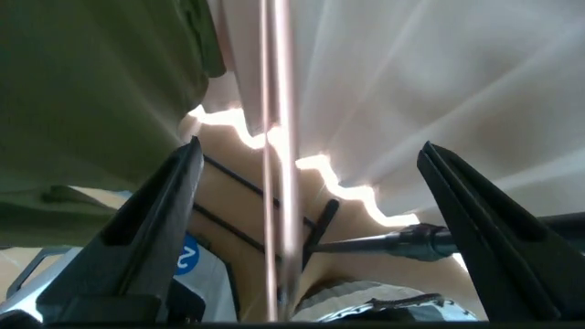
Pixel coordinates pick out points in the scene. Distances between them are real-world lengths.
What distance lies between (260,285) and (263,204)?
10.43 inches

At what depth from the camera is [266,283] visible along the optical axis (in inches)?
38.97

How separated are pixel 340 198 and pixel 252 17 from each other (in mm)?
705

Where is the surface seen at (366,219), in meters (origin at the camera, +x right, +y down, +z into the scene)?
(0.274, 0.196, 1.057)

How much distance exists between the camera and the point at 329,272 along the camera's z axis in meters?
1.002

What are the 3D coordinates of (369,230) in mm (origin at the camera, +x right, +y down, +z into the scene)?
(284, 231, 1043)

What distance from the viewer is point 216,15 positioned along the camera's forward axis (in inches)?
21.52

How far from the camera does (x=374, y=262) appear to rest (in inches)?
39.51

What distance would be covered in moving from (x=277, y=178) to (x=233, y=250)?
282 mm

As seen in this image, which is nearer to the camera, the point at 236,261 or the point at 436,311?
the point at 436,311

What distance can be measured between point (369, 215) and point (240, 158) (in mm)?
490

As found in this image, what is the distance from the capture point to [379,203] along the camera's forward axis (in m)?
1.011

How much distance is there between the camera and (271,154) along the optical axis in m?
1.052

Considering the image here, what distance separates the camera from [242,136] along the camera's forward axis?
1.056 metres

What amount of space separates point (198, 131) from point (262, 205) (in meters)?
0.342

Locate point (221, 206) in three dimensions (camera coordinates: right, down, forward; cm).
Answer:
(-22.3, 14.2, 102.1)

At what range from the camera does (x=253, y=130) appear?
102.3 centimetres

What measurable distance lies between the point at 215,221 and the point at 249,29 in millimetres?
664

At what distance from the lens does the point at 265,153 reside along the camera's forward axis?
1054mm
